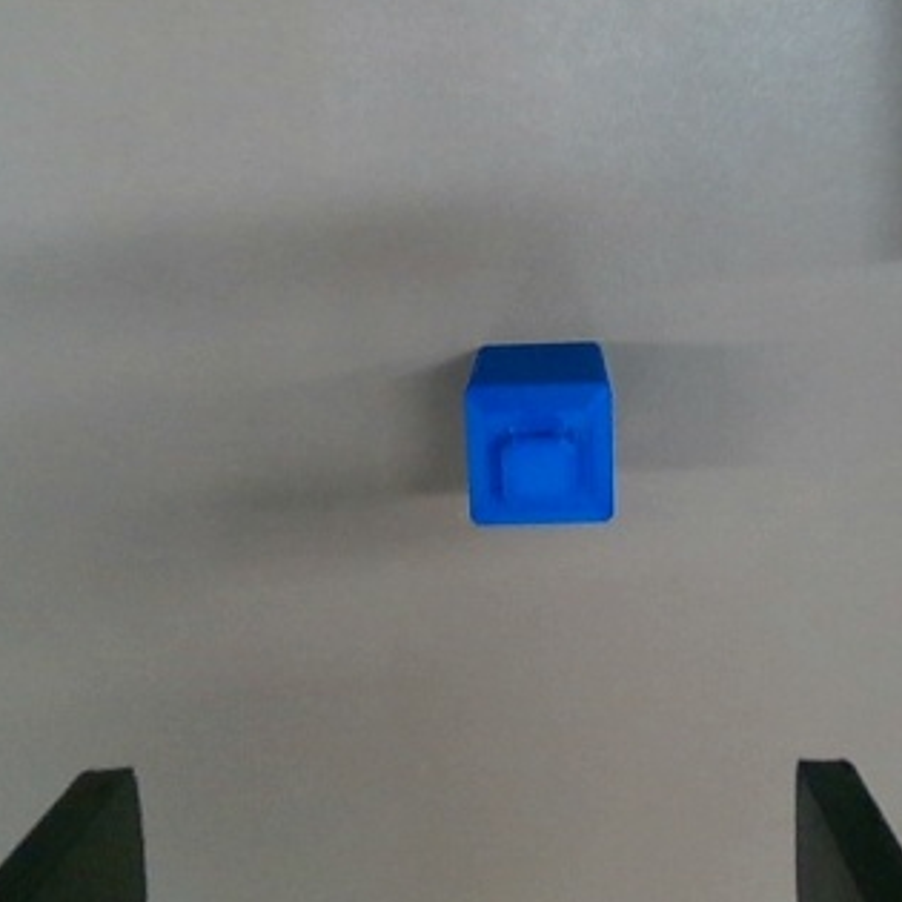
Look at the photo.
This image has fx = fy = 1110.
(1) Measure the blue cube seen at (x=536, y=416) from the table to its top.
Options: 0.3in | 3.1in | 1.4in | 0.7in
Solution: 3.1in
